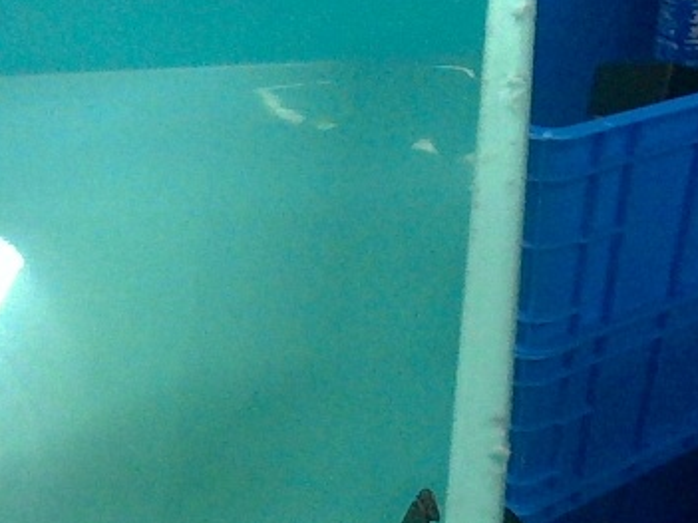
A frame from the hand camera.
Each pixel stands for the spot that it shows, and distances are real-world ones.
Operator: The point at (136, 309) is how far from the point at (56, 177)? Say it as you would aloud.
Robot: four centimetres
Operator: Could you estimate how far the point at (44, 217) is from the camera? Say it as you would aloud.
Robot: nineteen centimetres
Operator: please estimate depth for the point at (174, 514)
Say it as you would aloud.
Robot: sixteen centimetres
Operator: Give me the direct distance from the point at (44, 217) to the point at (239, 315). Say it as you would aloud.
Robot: five centimetres
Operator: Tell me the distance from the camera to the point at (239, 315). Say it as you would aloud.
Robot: seventeen centimetres
